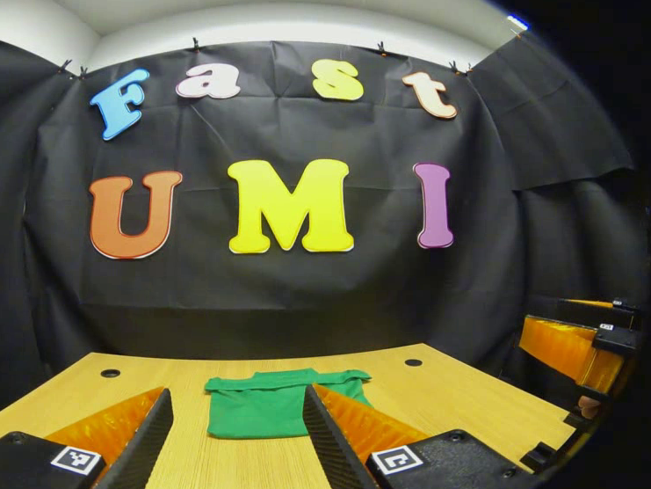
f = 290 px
- I'm checking: the folded green cotton shirt at (261, 403) further than 80 cm from the camera?
- No.
- Guess how far the point at (467, 176) is from the lens. Give it in centimeters.
- About 89.0 cm.
- Checking: how far is the point at (349, 222) from my camera right now? Give it in centimeters.
- About 77.7 cm.
- Compare the depth of the point at (209, 402) and the point at (384, 171); which is closer to the camera?
- The point at (209, 402).
- How far is the point at (235, 78) from me, looking through this camera? Give it in centimeters.
- About 78.2 cm.
- Measure the straight-line distance from the point at (349, 222) to the folded green cotton shirt at (261, 403). Give it in centimeters.
- About 55.3 cm.
